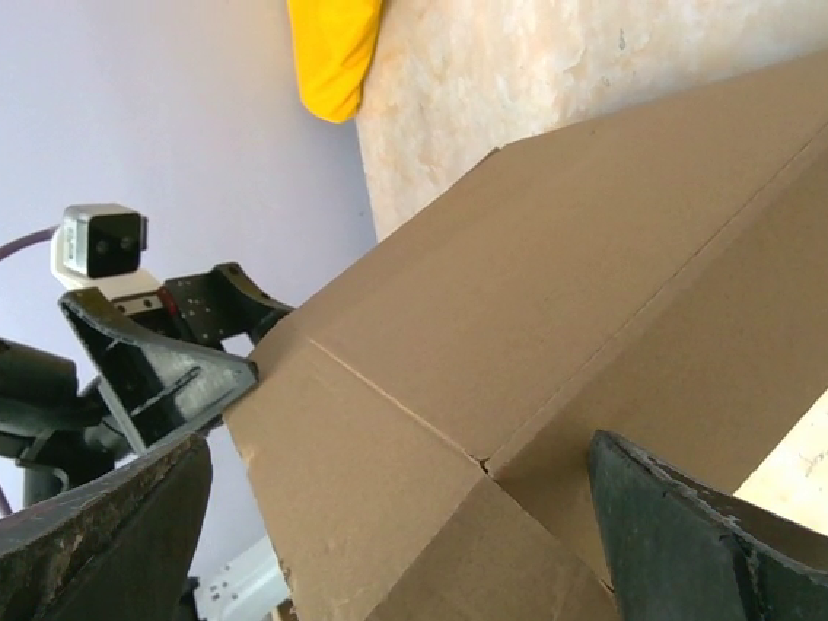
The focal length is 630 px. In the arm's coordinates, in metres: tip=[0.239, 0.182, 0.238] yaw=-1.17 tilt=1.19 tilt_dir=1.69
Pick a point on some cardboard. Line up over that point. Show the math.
Cardboard: pixel (653, 273)
Where the gripper would land: (476, 419)
Offset right in the image ≈ -0.005 m (measured parallel to the ground, though from here the point appears right of the landing spot)
Offset up in the image ≈ 0.028 m
Image right, in the arm's axes = (cos(yaw), sin(yaw)) = (cos(-1.17), sin(-1.17)) = (0.390, -0.921)
Image up, in the arm's axes = (-sin(yaw), cos(yaw)) = (0.921, 0.390)
Move = offset right * image right + offset up * image up = -0.005 * (0.390, -0.921) + 0.028 * (0.921, 0.390) = (0.024, 0.016) m
Goal = tip + move = (0.239, 0.182) + (0.024, 0.016) = (0.263, 0.198) m
Length of the move = sqrt(0.024^2 + 0.016^2) = 0.029 m
Lined up before the move (within 0.02 m)? 0.029 >= 0.02, so no
